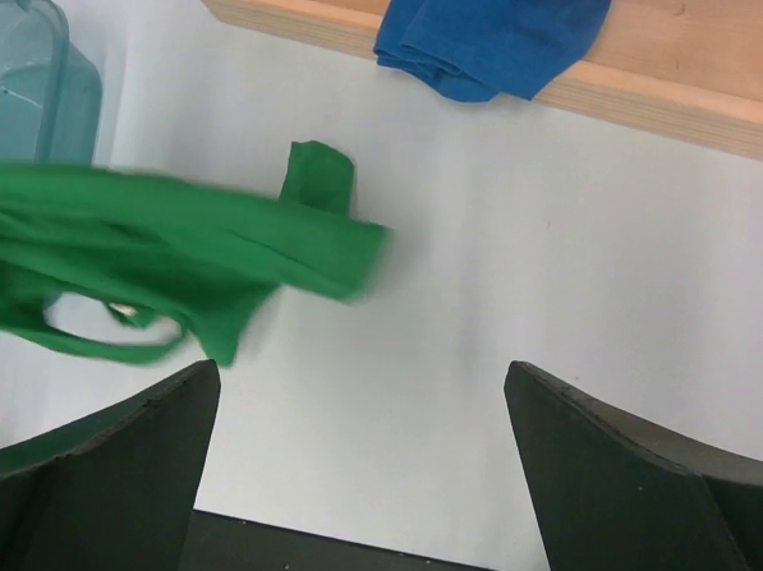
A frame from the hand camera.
Distance the end effector must still advance to come level with the blue cloth located at [474, 50], in cm? A rough figure will do. Answer in JSON.
Answer:
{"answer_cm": 31}
Lateral offset direction of the blue cloth located at [474, 50] relative to the TCP: left or right? Answer in JSON.
Answer:
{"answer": "right"}
